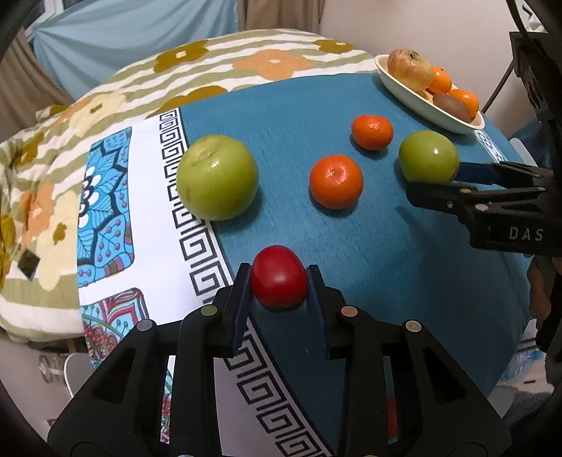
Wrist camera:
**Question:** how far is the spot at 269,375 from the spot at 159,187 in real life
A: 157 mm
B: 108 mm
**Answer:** A

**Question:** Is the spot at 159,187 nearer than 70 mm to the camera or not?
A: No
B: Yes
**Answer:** A

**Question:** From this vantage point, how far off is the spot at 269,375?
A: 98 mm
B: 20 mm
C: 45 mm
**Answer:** A

